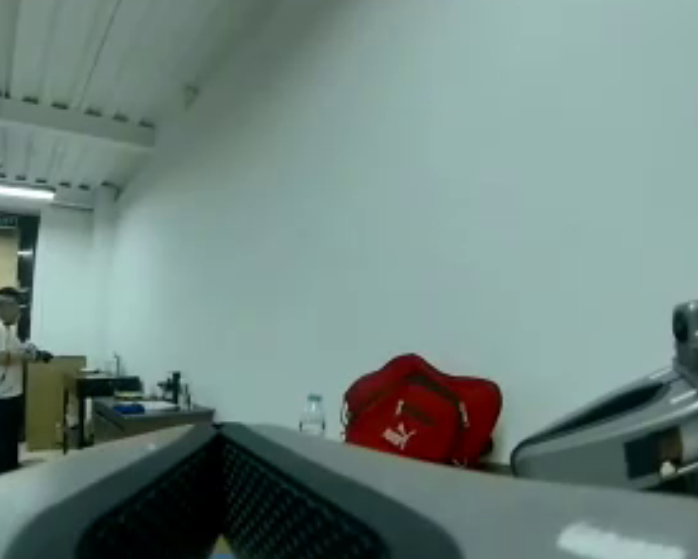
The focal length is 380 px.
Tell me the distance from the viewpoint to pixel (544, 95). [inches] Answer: 36.3
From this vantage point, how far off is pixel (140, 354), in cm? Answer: 251.6
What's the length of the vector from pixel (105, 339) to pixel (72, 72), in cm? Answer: 245.8
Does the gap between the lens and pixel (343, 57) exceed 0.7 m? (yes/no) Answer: Yes
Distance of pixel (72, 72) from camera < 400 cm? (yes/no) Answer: Yes
